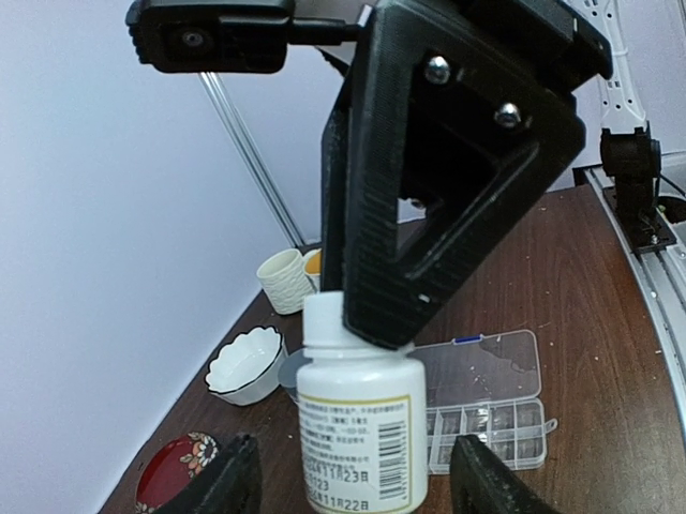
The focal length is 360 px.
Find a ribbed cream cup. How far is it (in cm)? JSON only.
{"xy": [286, 281], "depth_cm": 61.4}
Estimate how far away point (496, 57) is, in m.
0.074
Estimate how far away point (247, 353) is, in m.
0.557
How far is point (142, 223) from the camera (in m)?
0.600
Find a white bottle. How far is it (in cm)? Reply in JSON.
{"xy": [359, 428], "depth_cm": 7.7}
